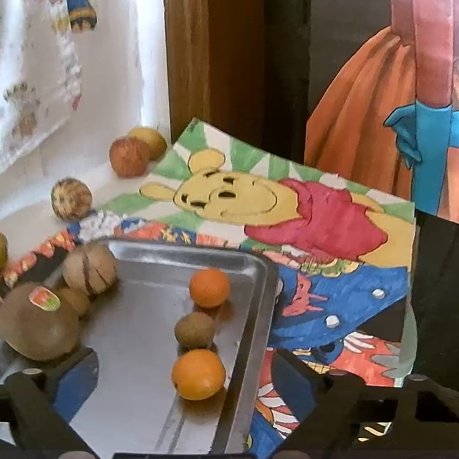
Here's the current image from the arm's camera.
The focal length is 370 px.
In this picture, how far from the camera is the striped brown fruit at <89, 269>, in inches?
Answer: About 11.9 in from the camera.
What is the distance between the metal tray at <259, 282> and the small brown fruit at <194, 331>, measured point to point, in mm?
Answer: I'd say 84 mm.
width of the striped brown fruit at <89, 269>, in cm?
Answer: Close to 4.9 cm.
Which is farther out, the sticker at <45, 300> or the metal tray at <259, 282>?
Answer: The metal tray sits farther back.
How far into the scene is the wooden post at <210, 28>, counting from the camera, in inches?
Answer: It's about 18.4 in away.
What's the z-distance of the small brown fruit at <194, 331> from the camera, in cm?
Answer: Around 25.4 cm.
